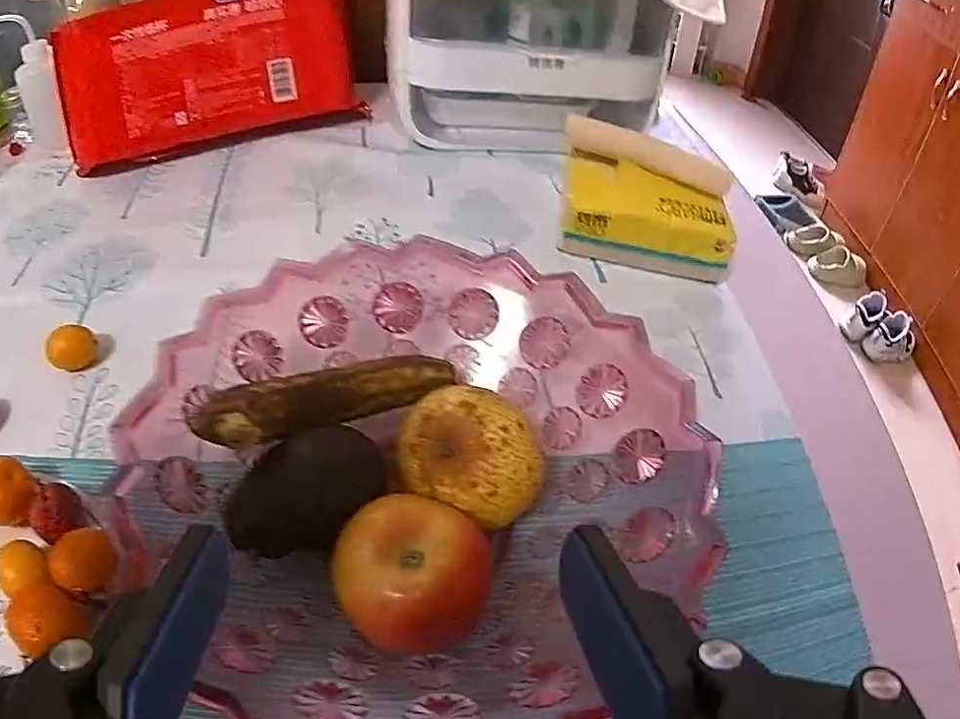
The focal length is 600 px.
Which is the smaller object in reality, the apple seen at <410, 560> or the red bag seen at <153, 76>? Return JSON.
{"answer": "apple"}
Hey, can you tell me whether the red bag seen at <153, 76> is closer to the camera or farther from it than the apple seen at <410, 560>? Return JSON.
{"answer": "farther"}
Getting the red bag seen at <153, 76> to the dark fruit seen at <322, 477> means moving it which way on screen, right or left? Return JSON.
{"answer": "right"}
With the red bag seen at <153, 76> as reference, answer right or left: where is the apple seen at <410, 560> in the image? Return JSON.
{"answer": "right"}
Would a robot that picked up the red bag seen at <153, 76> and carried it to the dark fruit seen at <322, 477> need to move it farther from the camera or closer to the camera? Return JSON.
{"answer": "closer"}
